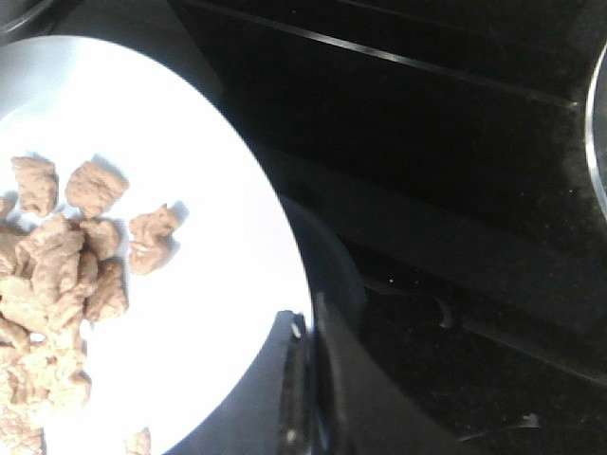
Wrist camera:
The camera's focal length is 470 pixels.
From the camera, how far is the surface at column 177, row 423?
Answer: 15.6 cm
From the camera, how far is the surface at column 318, row 318?
Answer: 10.5 cm
From the camera, how far is the surface at column 397, row 224?
Answer: 19.1 cm
From the camera, how far is the surface at column 22, row 419?
Answer: 16.2 cm
From the camera, how far is the surface at column 438, row 273?
Answer: 18.6 cm
From the camera, how far is the surface at column 145, row 339?
Answer: 15.9 cm
Find the real distance, not the image one, between the surface at column 438, row 273 and the surface at column 177, row 423.
Answer: 11.0 cm
Say how far the surface at column 22, row 419 is from the surface at column 397, row 224.
Answer: 15.4 cm
